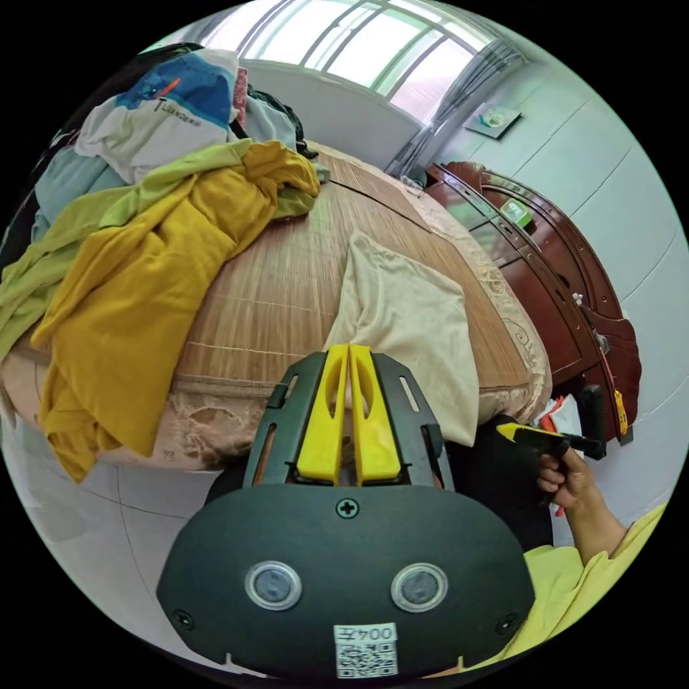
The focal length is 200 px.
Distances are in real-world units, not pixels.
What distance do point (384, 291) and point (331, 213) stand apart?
0.425 m

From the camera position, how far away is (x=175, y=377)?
0.205 metres

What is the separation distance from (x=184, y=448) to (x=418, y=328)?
0.488 metres

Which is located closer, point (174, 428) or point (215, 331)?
point (174, 428)

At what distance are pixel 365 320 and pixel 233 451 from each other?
0.309 meters

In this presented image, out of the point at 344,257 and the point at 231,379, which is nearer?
the point at 231,379

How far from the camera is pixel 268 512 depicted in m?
0.044

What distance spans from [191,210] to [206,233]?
5.0 centimetres

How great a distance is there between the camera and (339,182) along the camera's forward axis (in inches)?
33.70

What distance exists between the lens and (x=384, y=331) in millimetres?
366

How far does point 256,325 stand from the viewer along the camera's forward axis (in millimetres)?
306

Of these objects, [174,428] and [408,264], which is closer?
[174,428]

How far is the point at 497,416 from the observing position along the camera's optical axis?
57.2cm

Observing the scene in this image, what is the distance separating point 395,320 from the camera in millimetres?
396

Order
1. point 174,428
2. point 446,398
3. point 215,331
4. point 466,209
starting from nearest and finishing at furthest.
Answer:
point 174,428
point 215,331
point 446,398
point 466,209

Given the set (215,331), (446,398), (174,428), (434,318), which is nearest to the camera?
(174,428)

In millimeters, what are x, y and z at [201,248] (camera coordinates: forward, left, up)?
(223, 213, 147)

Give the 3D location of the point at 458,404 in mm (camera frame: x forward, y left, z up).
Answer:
(422, -256, -124)

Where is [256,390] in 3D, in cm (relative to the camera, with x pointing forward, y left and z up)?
(25.7, 12.6, -5.4)

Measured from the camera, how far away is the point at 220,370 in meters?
0.245

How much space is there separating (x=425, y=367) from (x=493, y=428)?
40.8 cm

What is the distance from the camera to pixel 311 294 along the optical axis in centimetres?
39.2

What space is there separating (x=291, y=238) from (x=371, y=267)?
0.220 meters
